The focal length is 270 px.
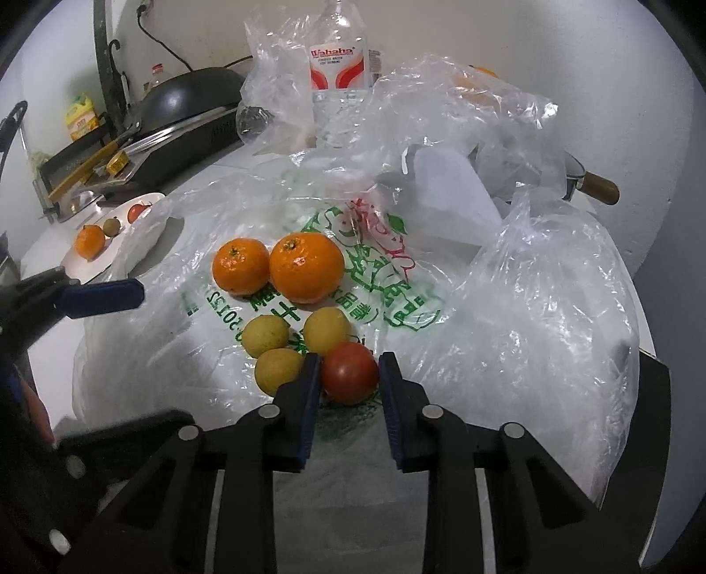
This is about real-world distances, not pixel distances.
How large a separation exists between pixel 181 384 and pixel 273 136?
0.371 m

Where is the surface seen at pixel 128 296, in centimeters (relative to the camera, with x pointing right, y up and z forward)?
(-12.7, -0.4, 11.8)

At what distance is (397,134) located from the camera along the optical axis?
0.474 ft

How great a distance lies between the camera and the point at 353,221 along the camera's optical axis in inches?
6.89

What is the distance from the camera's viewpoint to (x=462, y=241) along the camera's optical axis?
0.507 ft

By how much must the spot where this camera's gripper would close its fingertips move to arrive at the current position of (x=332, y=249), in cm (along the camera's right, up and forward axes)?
(-1.1, 5.9, 2.4)

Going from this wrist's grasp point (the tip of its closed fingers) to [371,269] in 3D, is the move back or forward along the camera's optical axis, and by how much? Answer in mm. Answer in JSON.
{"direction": "forward", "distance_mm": 40}

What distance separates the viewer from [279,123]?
1.066ft

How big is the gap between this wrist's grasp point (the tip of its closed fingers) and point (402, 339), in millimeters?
34

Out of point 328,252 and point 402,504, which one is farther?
point 328,252

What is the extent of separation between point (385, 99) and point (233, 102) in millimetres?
433

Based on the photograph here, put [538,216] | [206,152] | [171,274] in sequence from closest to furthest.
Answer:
[538,216]
[171,274]
[206,152]

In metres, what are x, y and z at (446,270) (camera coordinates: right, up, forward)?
(0.061, 0.011, 0.163)

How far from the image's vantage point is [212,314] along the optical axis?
0.168 metres

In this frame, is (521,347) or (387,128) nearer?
(521,347)

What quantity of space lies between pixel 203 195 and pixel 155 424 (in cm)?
15.8

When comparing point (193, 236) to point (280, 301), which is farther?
point (193, 236)

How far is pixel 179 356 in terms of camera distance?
0.145m

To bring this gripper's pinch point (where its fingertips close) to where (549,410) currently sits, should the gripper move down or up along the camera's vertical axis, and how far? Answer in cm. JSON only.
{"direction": "down", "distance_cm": 1.8}

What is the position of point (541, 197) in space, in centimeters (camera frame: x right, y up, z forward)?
(11.1, 5.3, 12.2)

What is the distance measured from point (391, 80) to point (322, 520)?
0.259 meters

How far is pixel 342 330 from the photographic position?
13.2 centimetres

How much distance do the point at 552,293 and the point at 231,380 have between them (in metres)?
0.184

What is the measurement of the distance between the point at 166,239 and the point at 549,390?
33.7 centimetres

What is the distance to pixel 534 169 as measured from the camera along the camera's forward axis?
0.394 ft

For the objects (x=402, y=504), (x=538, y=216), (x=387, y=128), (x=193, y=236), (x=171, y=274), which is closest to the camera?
(x=402, y=504)

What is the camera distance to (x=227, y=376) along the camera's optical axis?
136 mm
